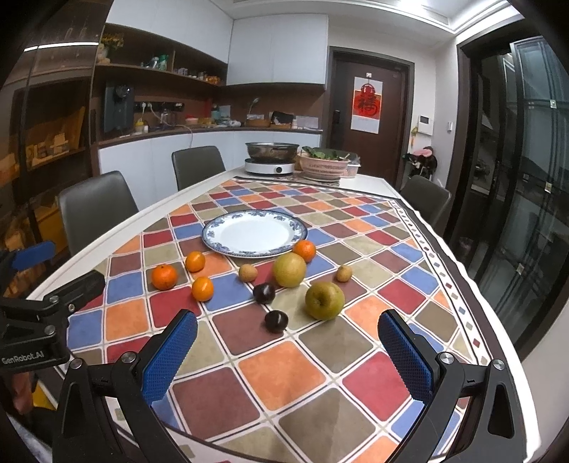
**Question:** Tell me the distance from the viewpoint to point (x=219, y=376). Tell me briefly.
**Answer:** The camera is 7.3 in from point (x=219, y=376).

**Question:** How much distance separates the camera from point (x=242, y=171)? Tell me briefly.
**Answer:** That's 42.0 in.

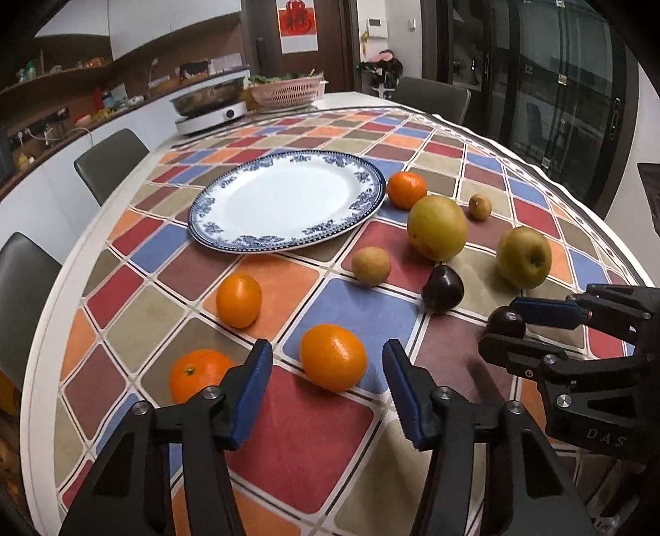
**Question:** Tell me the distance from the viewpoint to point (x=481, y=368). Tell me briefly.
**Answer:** The camera is 5.0 in from point (x=481, y=368).

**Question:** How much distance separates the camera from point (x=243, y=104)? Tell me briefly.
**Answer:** That's 25.4 in.

